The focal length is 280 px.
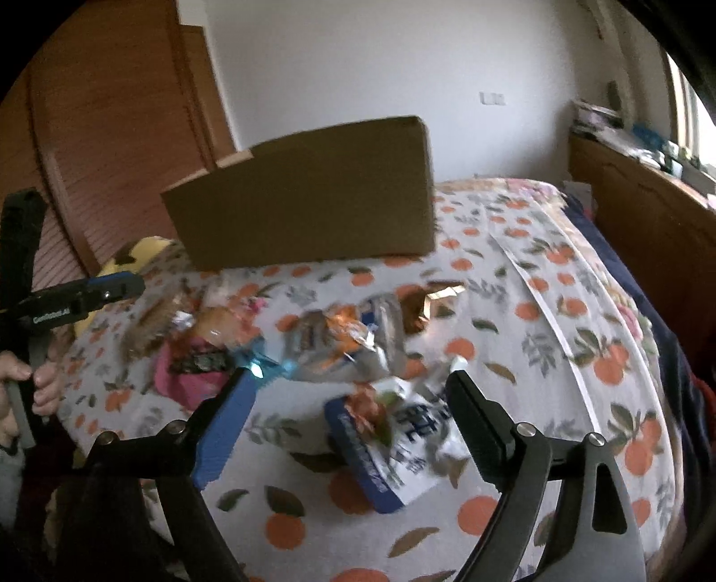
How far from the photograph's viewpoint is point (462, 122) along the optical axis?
4.877ft

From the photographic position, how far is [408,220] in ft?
0.79

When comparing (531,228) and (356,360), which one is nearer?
(356,360)

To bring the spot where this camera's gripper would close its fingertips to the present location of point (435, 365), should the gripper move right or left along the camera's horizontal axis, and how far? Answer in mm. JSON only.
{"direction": "right", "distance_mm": 52}

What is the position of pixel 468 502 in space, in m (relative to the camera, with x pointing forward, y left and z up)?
(0.094, -0.056, -0.097)

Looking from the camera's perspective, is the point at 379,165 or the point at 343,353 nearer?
the point at 343,353

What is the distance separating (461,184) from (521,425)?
47.21 inches

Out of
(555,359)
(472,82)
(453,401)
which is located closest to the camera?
(453,401)

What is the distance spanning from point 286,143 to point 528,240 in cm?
40.6

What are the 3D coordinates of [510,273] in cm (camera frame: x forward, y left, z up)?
(21.6, -14.3, 2.1)

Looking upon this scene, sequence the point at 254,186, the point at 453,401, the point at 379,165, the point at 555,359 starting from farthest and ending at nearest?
the point at 254,186, the point at 379,165, the point at 555,359, the point at 453,401

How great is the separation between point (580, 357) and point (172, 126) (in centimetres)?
129.5

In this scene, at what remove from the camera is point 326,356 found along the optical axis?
0.600 feet

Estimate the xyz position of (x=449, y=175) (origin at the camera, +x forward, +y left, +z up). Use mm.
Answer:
(1766, -718, 874)

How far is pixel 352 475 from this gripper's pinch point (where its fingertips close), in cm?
5.5

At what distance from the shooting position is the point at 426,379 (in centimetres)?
15.7

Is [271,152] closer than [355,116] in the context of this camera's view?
Yes

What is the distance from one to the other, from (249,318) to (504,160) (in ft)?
6.70

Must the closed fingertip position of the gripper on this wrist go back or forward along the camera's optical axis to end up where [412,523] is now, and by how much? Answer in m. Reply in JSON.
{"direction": "back", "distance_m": 0.036}

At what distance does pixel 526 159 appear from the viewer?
1502 mm

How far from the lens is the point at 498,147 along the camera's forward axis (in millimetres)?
1522

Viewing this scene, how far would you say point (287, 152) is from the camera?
8.38 inches

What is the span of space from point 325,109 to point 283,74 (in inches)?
17.49

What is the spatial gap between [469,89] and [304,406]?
201.8cm

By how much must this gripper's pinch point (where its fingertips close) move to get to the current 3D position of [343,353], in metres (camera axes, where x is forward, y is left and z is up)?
(0.048, 0.005, 0.000)

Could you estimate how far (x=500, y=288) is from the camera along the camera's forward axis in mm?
204

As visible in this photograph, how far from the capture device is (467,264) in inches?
9.38
